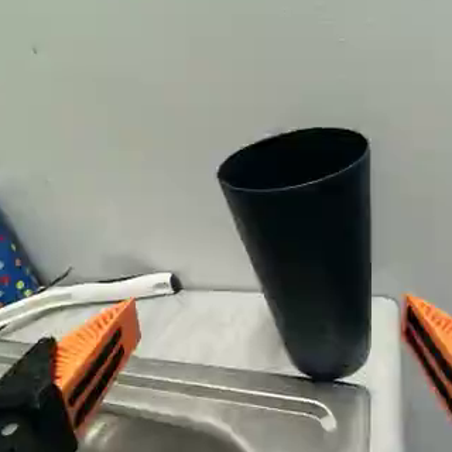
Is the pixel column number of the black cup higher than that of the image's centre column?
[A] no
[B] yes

[B] yes

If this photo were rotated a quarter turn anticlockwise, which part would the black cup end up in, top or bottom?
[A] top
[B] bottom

[A] top

